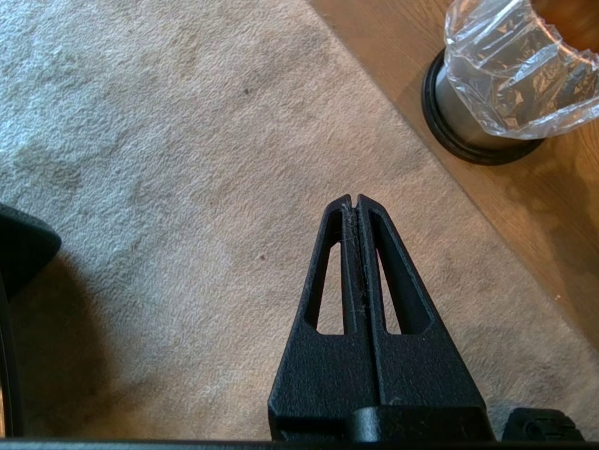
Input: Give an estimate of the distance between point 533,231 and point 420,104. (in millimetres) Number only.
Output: 292
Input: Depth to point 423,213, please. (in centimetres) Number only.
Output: 67.6
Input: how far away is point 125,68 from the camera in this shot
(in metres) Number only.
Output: 0.723
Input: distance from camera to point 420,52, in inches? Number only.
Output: 28.3
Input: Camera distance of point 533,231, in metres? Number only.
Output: 0.670
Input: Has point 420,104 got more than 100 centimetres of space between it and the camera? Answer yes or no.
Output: no
